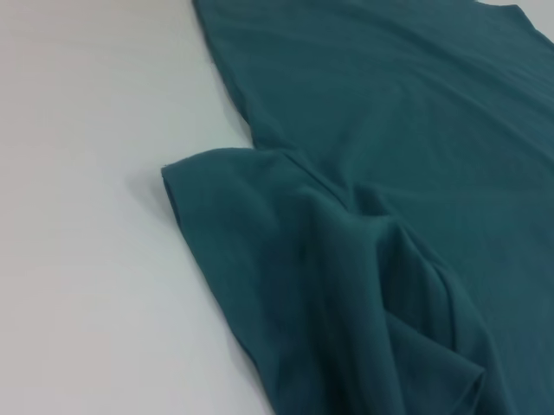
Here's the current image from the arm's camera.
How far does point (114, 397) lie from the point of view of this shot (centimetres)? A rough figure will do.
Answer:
Depth: 19 cm.
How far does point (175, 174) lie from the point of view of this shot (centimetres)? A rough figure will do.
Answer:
Depth: 27 cm.
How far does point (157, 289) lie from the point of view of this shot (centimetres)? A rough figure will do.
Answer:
Depth: 23 cm.
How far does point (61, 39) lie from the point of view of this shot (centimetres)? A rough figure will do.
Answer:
Depth: 36 cm.
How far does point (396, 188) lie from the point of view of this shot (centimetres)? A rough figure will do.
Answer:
Depth: 34 cm.
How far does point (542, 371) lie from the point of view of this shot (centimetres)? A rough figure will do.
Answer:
Depth: 27 cm.
